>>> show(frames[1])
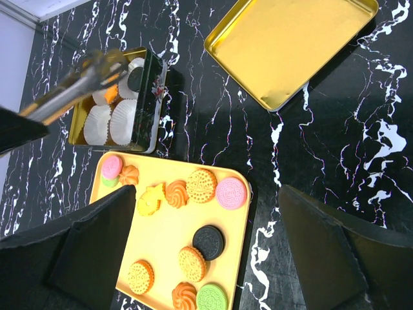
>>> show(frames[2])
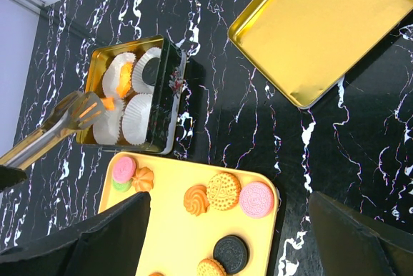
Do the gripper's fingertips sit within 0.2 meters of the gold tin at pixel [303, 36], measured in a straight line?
no
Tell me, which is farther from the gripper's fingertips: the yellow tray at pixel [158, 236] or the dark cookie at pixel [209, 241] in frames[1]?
yellow tray
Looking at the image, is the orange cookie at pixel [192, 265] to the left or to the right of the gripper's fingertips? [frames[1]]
left
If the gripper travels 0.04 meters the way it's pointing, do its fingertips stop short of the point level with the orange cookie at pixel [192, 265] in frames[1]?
no
